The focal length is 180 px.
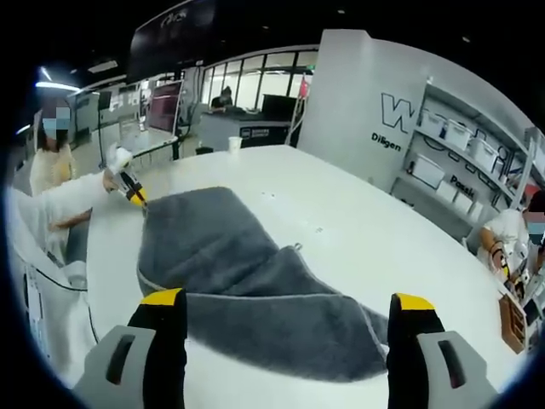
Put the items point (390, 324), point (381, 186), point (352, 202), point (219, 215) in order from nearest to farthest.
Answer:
point (390, 324) → point (219, 215) → point (352, 202) → point (381, 186)

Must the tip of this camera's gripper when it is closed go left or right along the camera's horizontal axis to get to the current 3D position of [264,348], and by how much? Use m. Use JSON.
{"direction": "left", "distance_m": 0.038}

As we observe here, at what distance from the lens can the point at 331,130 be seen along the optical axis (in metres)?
2.507

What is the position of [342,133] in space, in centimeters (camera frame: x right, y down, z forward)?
(91.4, -120.0, 242.4)

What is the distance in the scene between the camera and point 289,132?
271.6 cm

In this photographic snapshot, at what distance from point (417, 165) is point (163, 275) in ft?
7.514

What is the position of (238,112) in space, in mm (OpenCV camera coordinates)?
(-714, -1631, 2526)

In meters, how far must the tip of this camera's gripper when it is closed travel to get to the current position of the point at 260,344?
0.178

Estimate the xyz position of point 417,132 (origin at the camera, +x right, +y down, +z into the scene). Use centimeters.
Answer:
(176.7, -104.9, 168.0)

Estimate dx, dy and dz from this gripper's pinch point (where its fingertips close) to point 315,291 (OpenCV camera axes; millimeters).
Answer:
(53, 97, 193)

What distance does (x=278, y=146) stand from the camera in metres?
1.185

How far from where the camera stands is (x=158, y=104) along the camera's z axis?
1.887ft

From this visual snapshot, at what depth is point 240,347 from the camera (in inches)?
8.24

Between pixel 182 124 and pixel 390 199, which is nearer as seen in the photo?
pixel 390 199

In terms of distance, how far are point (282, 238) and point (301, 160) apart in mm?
666

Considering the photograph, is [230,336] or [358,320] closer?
[230,336]

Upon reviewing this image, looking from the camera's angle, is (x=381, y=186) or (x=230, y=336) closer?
(x=230, y=336)

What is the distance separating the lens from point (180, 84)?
47.5 centimetres

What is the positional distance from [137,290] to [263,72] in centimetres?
495.2

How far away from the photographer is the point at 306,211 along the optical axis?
1.842 feet

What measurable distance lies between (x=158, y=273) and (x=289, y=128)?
289.1cm

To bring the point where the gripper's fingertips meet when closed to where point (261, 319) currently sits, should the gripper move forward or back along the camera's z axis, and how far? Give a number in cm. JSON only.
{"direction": "forward", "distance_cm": 12.8}

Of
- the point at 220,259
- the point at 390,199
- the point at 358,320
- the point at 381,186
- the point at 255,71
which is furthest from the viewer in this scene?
the point at 255,71

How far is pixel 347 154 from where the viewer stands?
8.250 ft

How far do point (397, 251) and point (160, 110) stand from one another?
1085 millimetres

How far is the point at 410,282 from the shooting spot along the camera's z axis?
0.371 metres

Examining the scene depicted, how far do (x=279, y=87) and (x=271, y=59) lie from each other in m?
0.927
